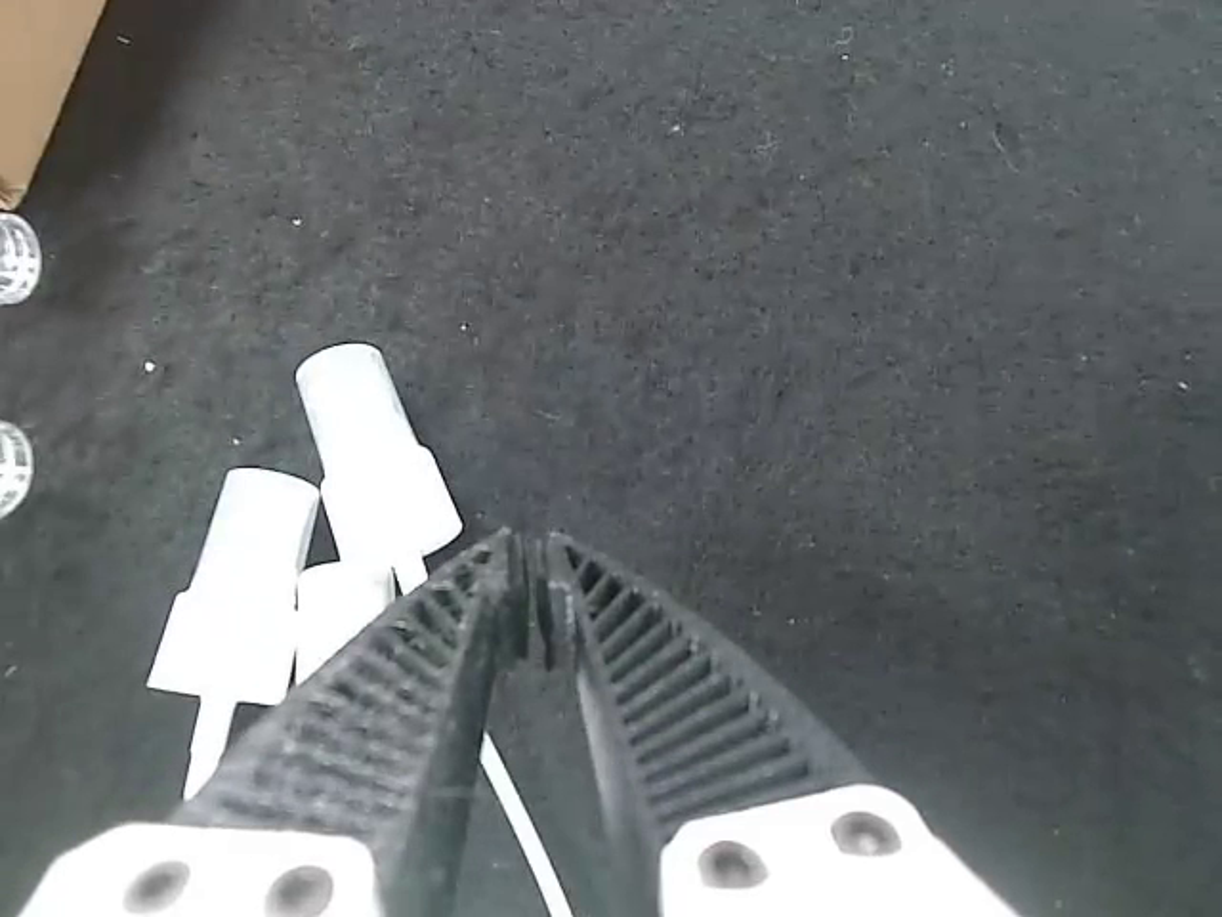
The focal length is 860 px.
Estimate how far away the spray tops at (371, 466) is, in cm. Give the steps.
Actual span ≈ 2.0 cm
Edge pixels: (321, 483), (426, 448)
Apparent span = √((426 − 321)² + (483 − 448)²) = 111 px
Depth = focal length × actual span ÷ apparent span = 860 × 2.0 ÷ 111 = 15.5 cm
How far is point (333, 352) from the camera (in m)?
0.164
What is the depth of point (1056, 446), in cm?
17.1
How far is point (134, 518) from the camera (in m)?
0.170
